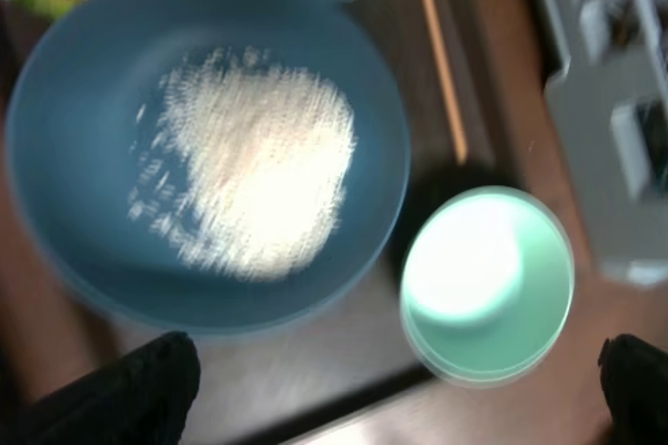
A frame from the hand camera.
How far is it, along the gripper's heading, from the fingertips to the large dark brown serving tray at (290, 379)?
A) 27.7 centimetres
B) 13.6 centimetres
B
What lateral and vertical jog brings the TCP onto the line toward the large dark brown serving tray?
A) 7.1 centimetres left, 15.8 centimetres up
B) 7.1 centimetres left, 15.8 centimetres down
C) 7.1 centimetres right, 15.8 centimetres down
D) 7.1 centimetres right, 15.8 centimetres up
B
